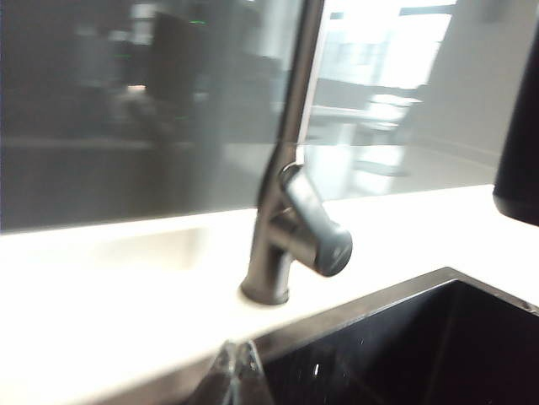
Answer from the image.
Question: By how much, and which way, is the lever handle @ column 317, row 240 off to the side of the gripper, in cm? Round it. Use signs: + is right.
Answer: 4

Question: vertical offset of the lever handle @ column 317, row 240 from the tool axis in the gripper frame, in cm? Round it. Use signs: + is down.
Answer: 8

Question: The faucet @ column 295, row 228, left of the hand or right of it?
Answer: right

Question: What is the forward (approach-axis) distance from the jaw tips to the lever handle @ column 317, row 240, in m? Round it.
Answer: 0.17

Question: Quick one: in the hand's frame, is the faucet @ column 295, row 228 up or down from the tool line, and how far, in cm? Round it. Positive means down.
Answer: 8

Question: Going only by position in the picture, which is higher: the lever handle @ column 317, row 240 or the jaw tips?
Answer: the lever handle @ column 317, row 240

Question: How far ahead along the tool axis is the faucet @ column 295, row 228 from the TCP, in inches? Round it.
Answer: 7

